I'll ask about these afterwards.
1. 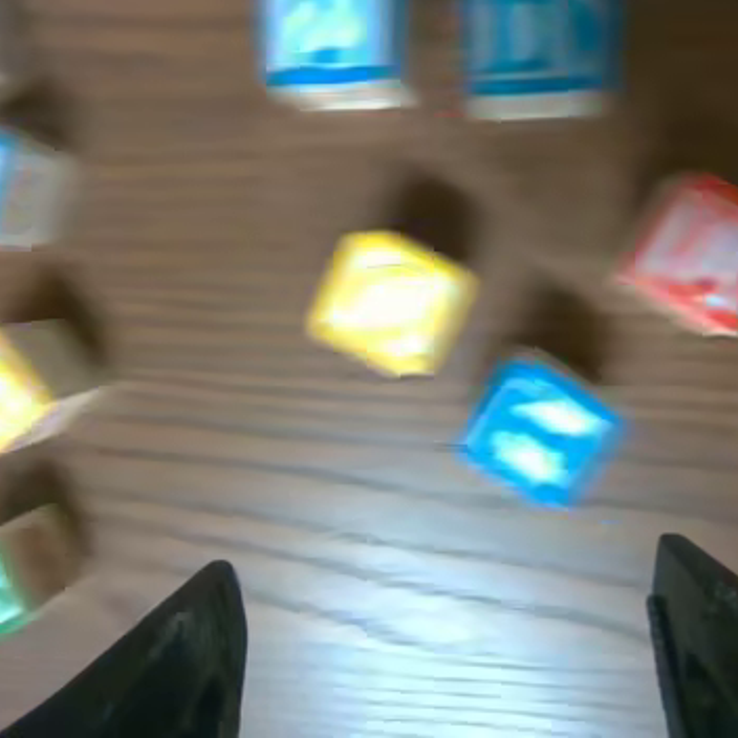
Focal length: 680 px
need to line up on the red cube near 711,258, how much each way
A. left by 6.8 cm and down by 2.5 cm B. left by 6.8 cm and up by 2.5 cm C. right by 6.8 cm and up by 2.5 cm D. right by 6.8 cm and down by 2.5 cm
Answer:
C
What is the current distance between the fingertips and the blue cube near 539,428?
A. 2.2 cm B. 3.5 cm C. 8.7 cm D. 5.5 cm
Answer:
C
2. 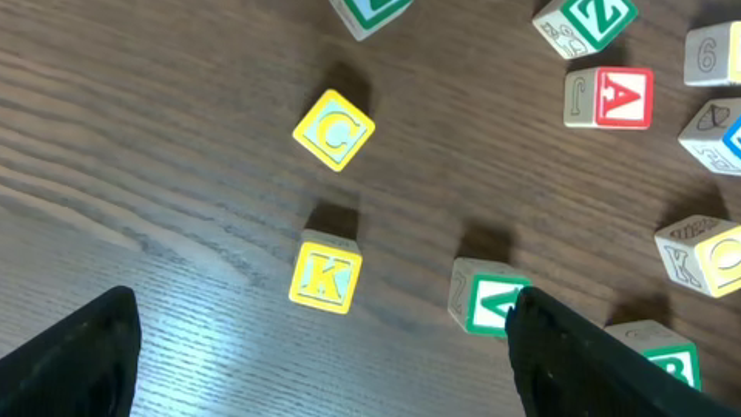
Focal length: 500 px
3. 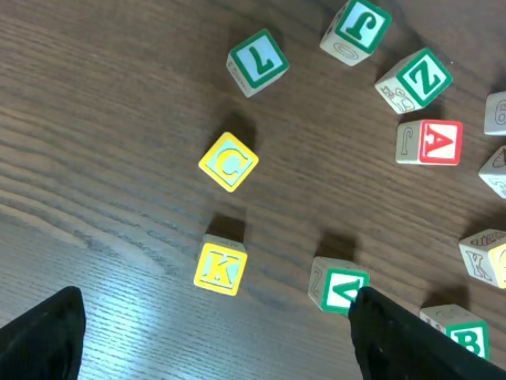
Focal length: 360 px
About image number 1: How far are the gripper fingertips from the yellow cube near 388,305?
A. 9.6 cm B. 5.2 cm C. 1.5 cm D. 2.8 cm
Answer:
A
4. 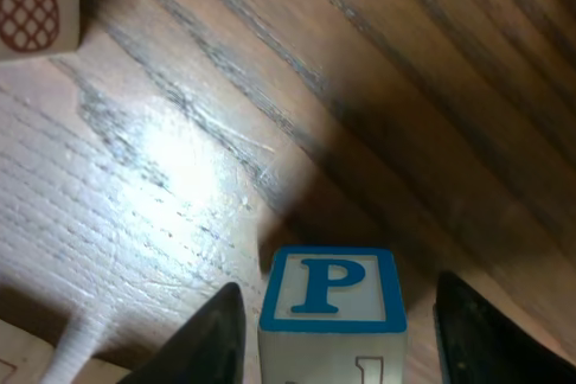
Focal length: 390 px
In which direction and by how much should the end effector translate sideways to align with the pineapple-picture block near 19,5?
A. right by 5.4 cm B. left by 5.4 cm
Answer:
B
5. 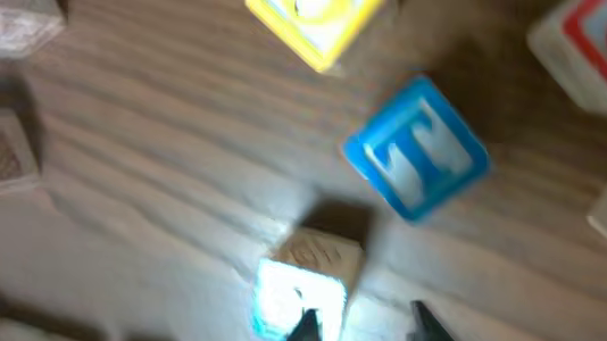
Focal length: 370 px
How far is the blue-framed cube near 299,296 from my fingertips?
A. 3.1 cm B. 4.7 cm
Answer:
A
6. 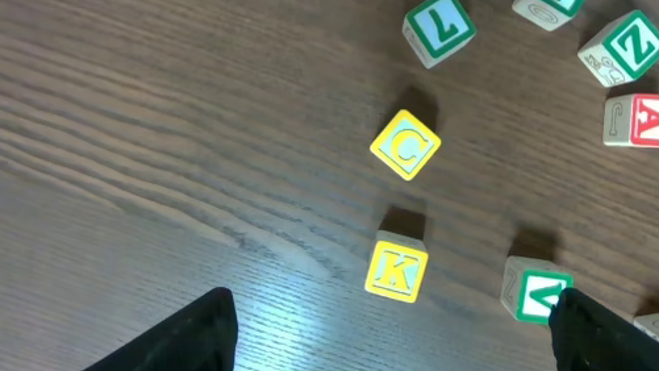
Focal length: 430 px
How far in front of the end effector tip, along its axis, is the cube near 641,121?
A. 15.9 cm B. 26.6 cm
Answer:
A
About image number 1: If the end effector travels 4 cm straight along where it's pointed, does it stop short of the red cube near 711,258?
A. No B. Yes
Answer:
B
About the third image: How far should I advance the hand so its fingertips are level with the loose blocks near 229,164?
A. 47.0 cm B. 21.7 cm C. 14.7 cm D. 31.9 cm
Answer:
C
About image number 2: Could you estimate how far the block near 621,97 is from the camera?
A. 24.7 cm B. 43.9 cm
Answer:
A
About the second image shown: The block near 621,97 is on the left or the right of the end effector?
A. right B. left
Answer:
A
